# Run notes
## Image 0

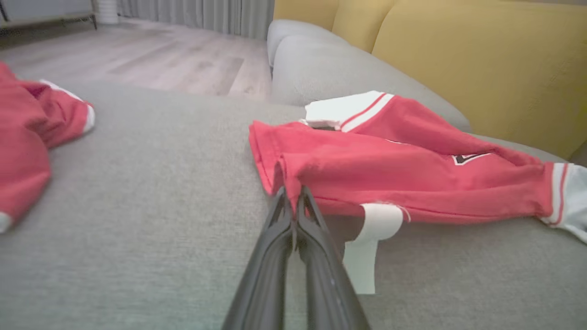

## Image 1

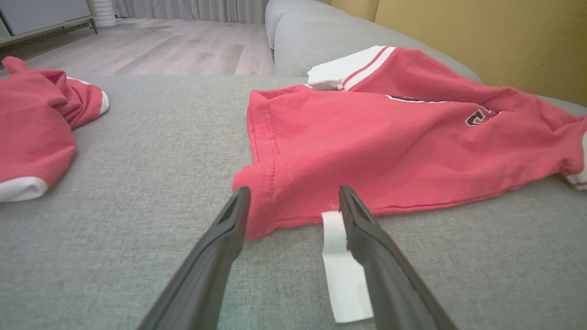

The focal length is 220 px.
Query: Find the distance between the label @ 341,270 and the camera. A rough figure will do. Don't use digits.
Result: Five inches
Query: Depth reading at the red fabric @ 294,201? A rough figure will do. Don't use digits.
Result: Five inches
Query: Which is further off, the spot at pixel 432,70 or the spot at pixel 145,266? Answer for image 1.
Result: The spot at pixel 432,70
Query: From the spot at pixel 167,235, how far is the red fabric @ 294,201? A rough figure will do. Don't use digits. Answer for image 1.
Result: Three inches
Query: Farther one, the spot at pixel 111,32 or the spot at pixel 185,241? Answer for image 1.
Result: The spot at pixel 111,32
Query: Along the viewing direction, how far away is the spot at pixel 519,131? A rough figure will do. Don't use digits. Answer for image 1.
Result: Eight inches
